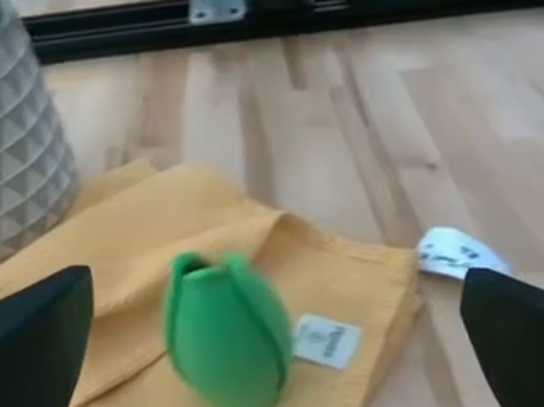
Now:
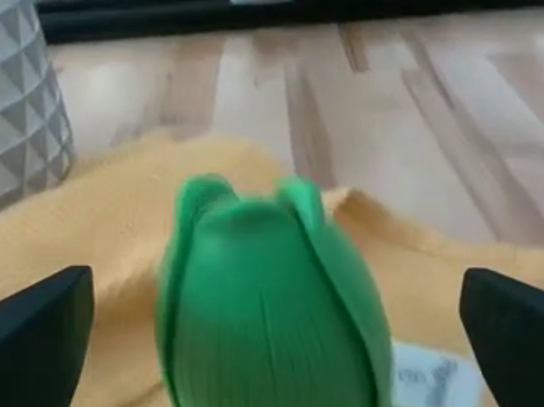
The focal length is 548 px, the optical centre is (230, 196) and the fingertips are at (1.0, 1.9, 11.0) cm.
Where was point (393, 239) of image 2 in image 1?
[311, 244]
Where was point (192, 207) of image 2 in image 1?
[180, 270]
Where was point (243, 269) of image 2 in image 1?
[206, 306]
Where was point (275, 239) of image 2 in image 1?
[222, 288]
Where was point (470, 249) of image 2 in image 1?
[361, 251]
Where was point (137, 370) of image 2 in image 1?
[149, 346]
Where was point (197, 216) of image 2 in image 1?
[183, 276]
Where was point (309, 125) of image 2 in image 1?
[256, 142]
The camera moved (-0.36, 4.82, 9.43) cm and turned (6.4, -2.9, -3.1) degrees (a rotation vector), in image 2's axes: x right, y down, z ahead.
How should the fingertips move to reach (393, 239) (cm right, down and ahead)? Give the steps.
Same point in image 1: (311, 244)
Lens distortion: small
Corrected for the turn = (311, 244) rotated by (-6.4, 2.9, 3.1) degrees = (337, 312)
Shift in y = 312 - 239 = 73 px
Pixels from centre = 312 - 196 = 116 px
Depth = (focal length · move down - pixels from centre · move ahead) / shift = (548 · 4.82 - 116 · 9.43) / 73 = (2641.36 - 1093.88) / 73 = 1547.48 / 73 = 21.2 cm
Right of the camera = (x - centre x) · depth / focal length = (393 - 230) · 21.2 / 548 = 6.3 cm
Down from the camera = (y - centre y) · depth / focal length = (239 - 196) · 21.2 / 548 = 1.7 cm
Offset = (right, down, depth) - fingertips = (6.3, 1.7, 21.2) - (1.0, 1.9, 11.0) = (5.3, -0.2, 10.2) cm
Would closing now pinch that exact spot? no
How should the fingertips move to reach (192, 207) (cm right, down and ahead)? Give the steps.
Same point in image 1: (180, 270)
Lens distortion: small
Corrected for the turn = (180, 270) rotated by (-6.4, 2.9, 3.1) degrees = (201, 331)
Shift in y = 331 - 207 = 124 px
Pixels from centre = 331 - 196 = 135 px
Depth = (focal length · move down - pixels from centre · move ahead) / shift = (548 · 4.82 - 135 · 9.43) / 124 = (2641.36 - 1273.05) / 124 = 1368.31 / 124 = 11.0 cm
Right of the camera = (x - centre x) · depth / focal length = (192 - 230) · 11.0 / 548 = -0.8 cm
Down from the camera = (y - centre y) · depth / focal length = (207 - 196) · 11.0 / 548 = 0.2 cm
Offset = (right, down, depth) - fingertips = (-0.8, 0.2, 11.0) - (1.0, 1.9, 11.0) = (-1.8, -1.7, 0.0) cm
Would closing now pinch that exact spot? maybe
